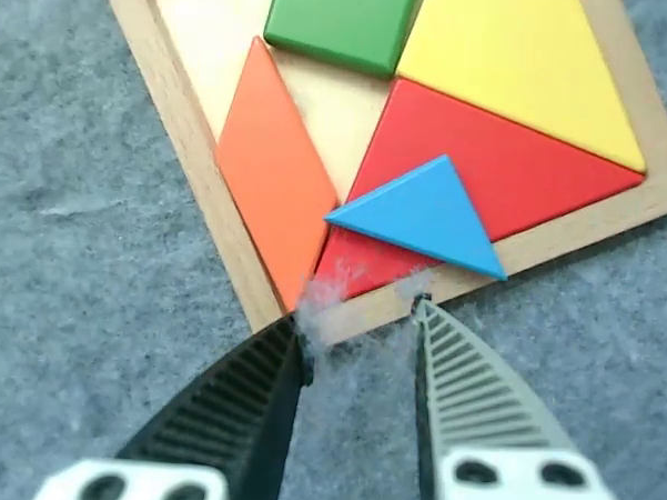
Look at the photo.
How much farther than the spot at pixel (623, 90) is the spot at pixel (47, 26) from the camera? Answer in m. Round it. Just the number.
0.02

Compute the depth of the spot at pixel (220, 212) in camera coordinates. Answer in m. Round it. Just the number.
0.14

If you measured straight from the spot at pixel (435, 293) to the spot at pixel (0, 96) with a ruler, what would you get? Answer in m. Round it. Just the number.
0.14

Tell me the distance from the viewpoint to the spot at pixel (0, 96). Answer in m. Round it. Just the number.
0.15

What's the depth to the spot at pixel (627, 327)? Answer in m. Round it. Just the number.
0.14

What depth does the camera see the spot at pixel (599, 370) at? Answer in m. Round it. Just the number.
0.14

